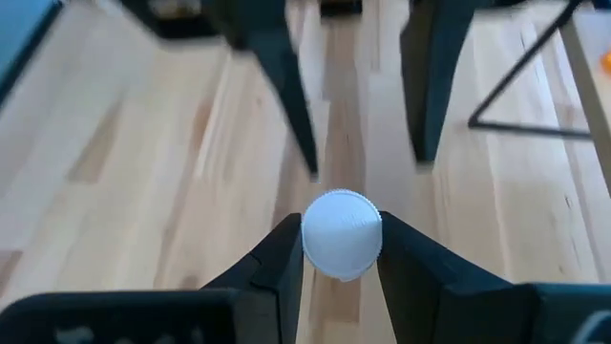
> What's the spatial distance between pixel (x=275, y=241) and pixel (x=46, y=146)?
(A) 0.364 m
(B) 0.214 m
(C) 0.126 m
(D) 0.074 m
A
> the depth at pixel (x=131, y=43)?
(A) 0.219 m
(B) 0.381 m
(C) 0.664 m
B
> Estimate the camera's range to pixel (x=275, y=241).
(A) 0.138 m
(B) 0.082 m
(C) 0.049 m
B
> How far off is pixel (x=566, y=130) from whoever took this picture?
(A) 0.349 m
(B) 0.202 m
A
